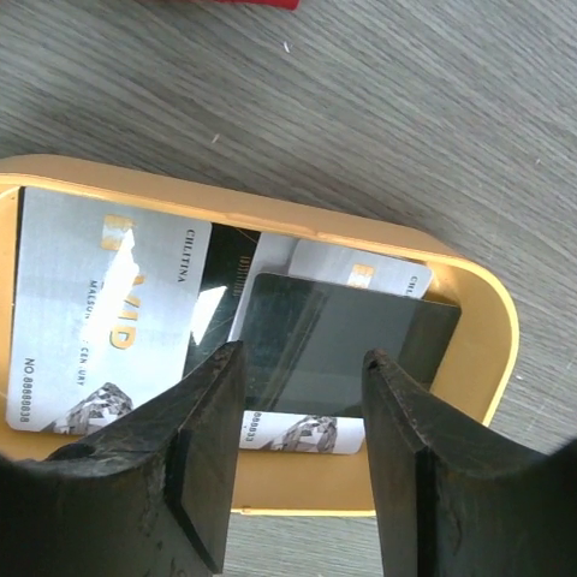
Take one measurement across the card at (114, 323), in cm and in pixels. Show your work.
Actual span ≈ 5.4 cm
Edges: (14, 306), (189, 337)
Apparent span = √((189 − 14)² + (337 − 306)²) = 178 px
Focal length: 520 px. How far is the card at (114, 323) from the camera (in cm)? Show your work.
Distance = focal length × actual span ÷ apparent span = 520 × 5.4 ÷ 178 = 15.8 cm
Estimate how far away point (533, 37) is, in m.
0.179
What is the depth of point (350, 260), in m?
0.180
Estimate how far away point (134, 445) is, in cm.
7.8
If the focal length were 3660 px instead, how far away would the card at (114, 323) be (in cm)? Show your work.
Distance = focal length × actual span ÷ apparent span = 3660 × 5.4 ÷ 178 = 111.0 cm
